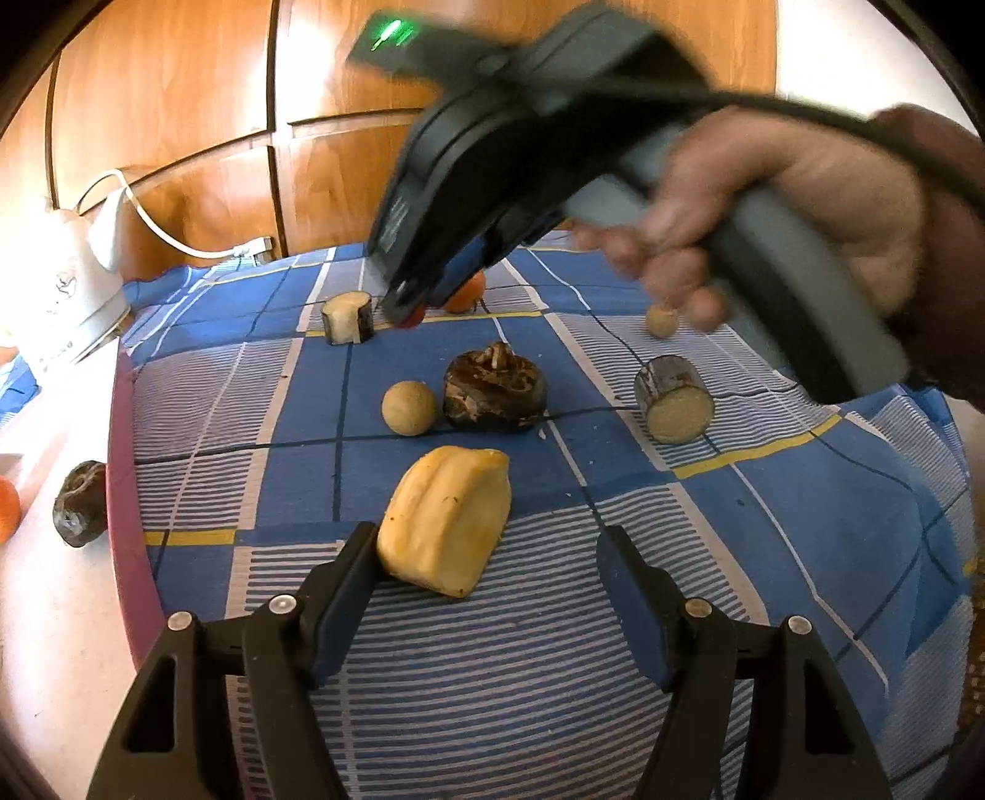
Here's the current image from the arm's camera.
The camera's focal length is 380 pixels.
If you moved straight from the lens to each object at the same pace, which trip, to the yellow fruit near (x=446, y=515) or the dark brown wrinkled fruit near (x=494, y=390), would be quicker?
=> The yellow fruit.
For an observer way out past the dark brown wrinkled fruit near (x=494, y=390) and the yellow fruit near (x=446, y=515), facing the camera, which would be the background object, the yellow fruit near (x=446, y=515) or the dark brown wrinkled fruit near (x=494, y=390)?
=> The yellow fruit.
